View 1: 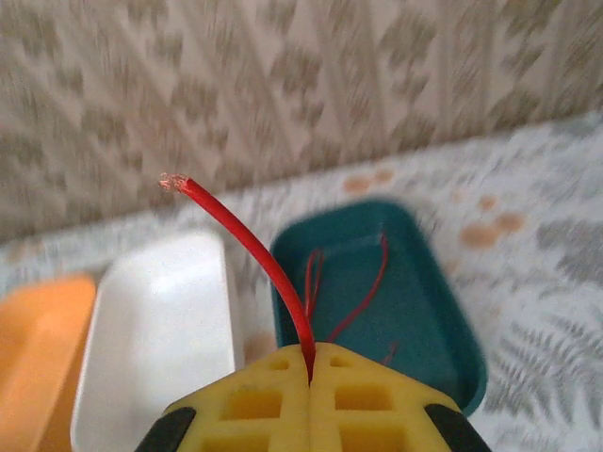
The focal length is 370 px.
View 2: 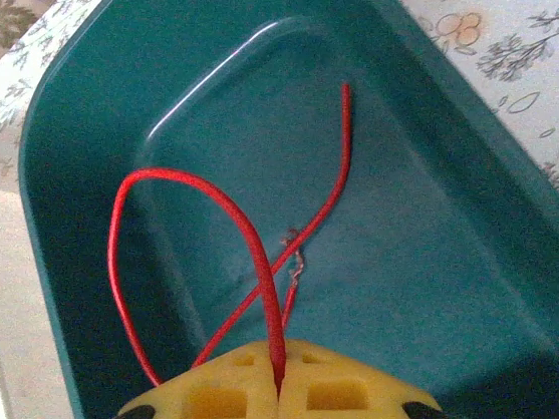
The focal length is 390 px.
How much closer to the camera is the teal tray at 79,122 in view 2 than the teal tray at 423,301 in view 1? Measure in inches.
7.7 in
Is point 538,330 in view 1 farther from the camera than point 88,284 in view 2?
yes
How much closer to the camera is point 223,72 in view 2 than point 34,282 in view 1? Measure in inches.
14.9 in
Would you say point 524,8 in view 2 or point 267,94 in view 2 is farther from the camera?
point 267,94 in view 2
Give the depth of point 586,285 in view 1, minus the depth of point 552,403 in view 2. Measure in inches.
9.1 in
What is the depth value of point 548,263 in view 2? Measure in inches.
3.9 in
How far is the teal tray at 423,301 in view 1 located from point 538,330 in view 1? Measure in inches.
4.2 in
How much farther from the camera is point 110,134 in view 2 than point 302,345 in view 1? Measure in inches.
4.7 in
